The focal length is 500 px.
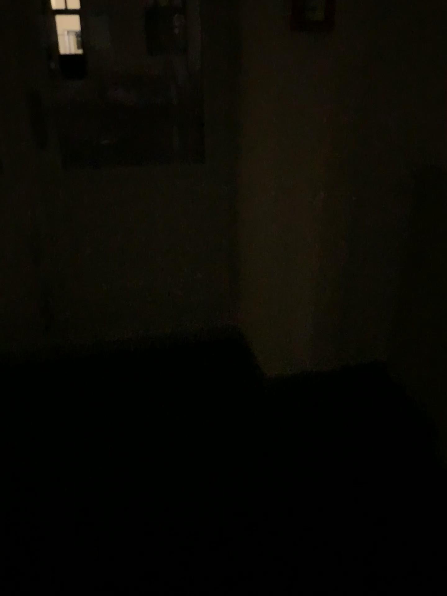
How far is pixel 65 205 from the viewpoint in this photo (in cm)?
219

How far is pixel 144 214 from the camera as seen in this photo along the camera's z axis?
90.7 inches

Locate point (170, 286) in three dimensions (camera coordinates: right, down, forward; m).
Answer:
(-0.26, -0.03, 2.50)

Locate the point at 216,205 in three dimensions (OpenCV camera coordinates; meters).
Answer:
(-0.03, -0.41, 2.38)

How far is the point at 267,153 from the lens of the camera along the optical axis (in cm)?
192

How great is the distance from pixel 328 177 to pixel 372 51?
17.5 inches

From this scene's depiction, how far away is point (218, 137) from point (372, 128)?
27.8 inches

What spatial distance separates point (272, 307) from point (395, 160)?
0.77m

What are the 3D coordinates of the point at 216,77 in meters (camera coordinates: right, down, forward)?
(-0.03, -0.92, 2.15)

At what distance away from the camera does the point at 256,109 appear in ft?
6.16

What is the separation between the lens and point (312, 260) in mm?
2029

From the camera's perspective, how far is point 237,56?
82.0 inches

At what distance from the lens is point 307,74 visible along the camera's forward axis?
1729mm

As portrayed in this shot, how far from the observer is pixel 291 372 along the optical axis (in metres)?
2.29

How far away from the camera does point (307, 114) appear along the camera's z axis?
1786mm

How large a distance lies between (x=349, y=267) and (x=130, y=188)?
102cm

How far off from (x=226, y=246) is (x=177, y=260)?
0.25m
